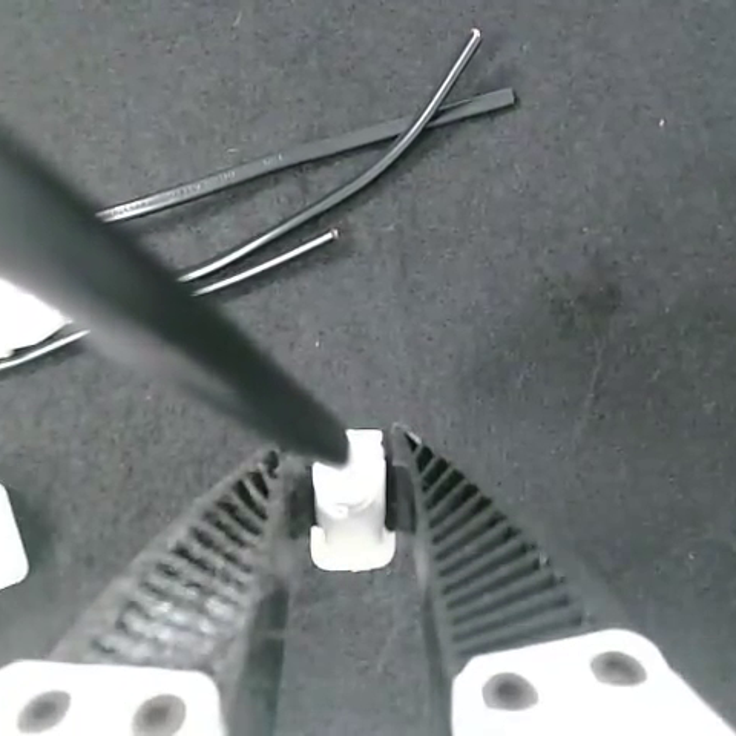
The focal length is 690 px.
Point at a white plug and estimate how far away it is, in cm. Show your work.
Pixel: (350, 508)
Edge pixels: (315, 500), (385, 500)
Size in the image = 385 - 315 = 70 px
Physical size: about 1.2 cm
Depth = focal length * physical size / size in the image = 690 * 1.2 / 70 = 11.8 cm
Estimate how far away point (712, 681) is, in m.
0.162
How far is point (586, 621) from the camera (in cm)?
8.5
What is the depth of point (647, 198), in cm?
18.0
